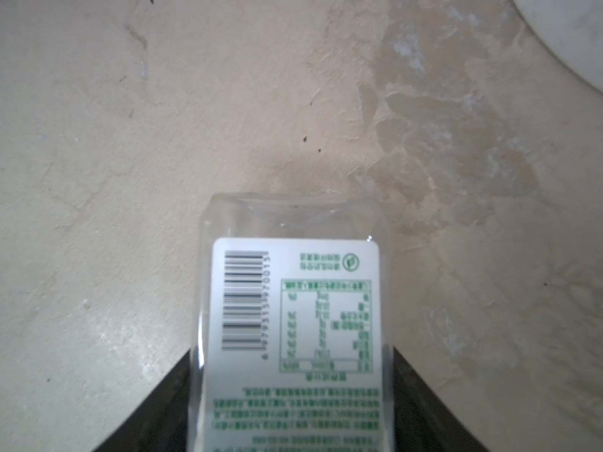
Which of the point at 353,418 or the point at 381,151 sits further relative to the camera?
the point at 381,151

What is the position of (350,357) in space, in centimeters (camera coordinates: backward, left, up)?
(-7.8, -1.5, -3.7)

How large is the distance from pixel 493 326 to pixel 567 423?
0.05 meters

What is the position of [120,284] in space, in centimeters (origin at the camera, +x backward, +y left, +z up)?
(-11.8, 8.6, -2.6)

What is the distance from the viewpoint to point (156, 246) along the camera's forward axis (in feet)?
0.40

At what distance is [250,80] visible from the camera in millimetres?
130

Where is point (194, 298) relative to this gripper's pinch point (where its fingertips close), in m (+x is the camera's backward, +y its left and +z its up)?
(-0.024, 0.046, 0.017)

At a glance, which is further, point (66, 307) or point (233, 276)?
point (66, 307)

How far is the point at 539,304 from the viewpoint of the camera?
0.404 feet

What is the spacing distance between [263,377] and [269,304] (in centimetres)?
2.0

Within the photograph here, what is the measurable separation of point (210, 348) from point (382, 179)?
10.1 centimetres

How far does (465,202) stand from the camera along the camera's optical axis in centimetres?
12.7

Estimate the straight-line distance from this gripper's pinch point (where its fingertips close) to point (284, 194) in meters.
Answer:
0.07

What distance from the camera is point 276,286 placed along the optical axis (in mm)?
79

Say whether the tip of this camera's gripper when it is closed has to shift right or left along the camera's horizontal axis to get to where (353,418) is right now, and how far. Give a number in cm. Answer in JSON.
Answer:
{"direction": "right", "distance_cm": 2.0}

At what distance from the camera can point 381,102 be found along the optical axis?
131 mm

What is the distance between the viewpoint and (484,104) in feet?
0.43

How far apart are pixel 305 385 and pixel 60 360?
12.0 cm

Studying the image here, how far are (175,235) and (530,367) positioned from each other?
174mm

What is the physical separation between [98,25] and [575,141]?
25.3 centimetres

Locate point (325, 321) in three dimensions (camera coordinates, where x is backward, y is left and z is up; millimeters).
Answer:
(-79, -7, -27)

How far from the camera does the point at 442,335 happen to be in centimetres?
12.0

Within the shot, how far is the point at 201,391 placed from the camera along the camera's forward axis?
0.08m

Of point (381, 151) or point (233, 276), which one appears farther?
point (381, 151)

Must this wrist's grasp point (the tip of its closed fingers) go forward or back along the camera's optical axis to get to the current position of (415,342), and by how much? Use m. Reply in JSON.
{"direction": "forward", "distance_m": 0.025}
